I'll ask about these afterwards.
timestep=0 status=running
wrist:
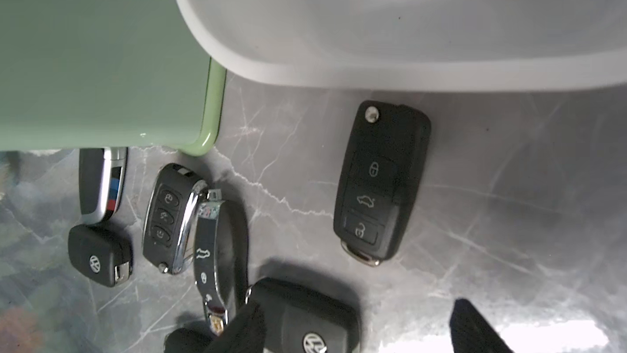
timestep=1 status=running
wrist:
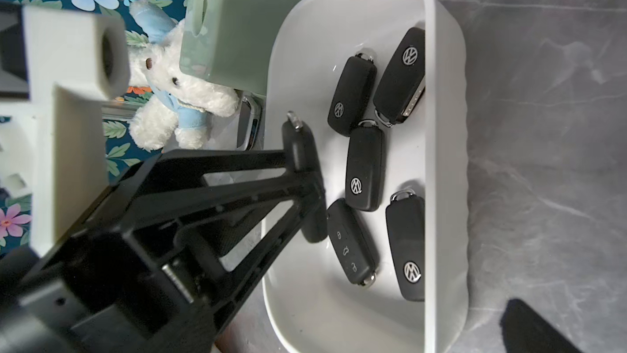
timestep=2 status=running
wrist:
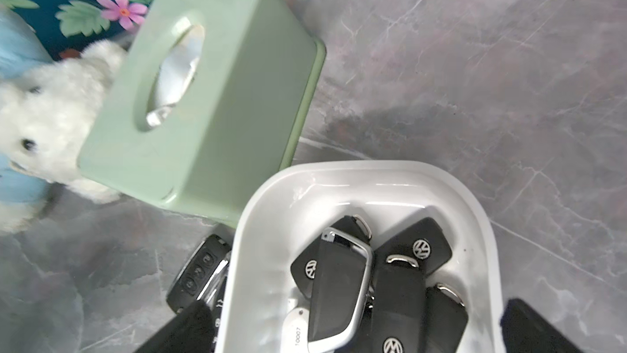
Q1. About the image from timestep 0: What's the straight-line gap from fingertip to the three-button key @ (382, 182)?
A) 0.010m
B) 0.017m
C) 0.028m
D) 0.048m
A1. D

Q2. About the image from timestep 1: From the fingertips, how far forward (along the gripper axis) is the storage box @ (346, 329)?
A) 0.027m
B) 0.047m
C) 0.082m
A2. C

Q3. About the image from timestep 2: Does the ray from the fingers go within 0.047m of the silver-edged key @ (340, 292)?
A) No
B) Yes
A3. A

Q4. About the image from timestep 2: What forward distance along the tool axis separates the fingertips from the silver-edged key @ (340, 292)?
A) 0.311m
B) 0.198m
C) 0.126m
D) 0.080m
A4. D

